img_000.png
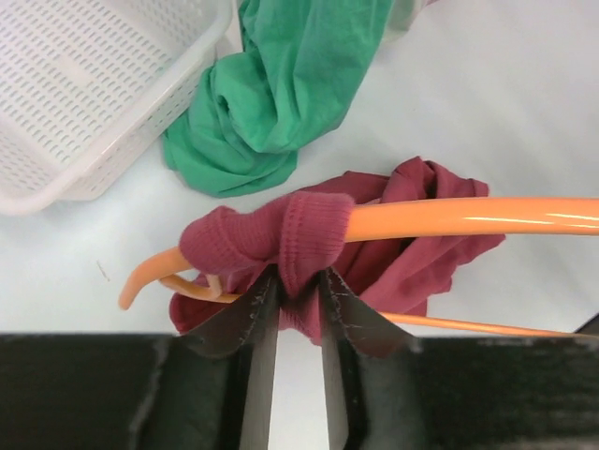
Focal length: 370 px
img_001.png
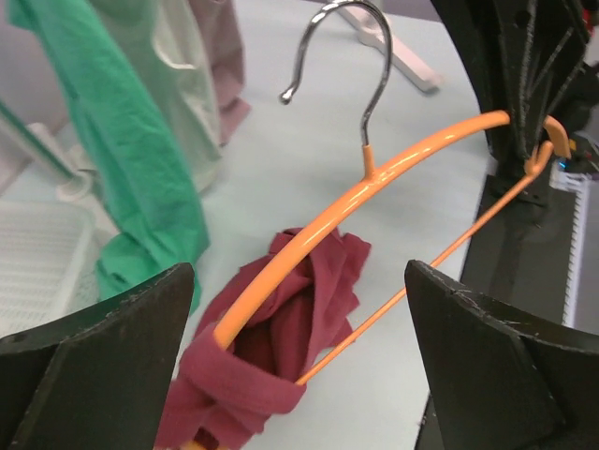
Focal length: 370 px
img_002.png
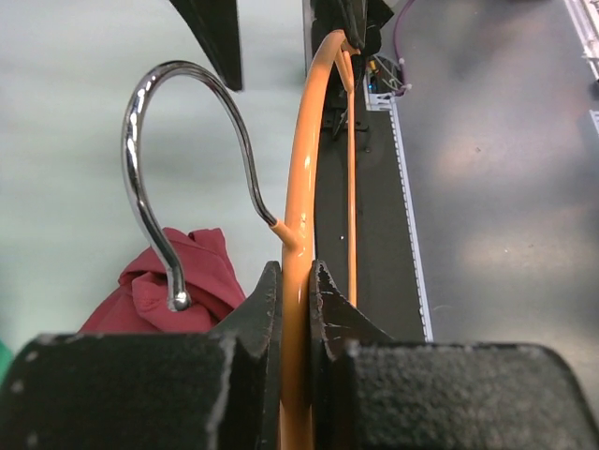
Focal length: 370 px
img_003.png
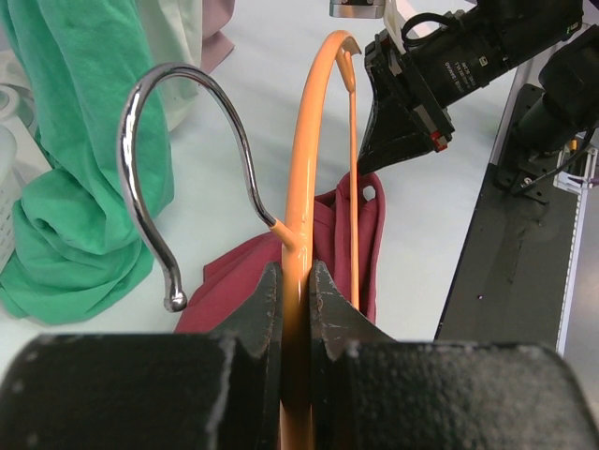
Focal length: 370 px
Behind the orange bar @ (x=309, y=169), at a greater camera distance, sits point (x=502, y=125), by 36.3 cm.
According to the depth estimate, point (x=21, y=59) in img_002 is 47.0 cm from the camera.
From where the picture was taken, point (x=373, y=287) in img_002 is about 42.3 cm away.
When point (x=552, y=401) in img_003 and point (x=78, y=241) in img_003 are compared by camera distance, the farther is point (x=78, y=241) in img_003.
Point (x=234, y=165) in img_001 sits 57.3 cm from the camera.
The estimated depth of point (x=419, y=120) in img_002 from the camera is 52.8 cm.
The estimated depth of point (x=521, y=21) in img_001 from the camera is 20.6 cm.
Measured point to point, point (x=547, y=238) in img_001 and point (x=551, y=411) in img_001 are 48.4 cm apart.
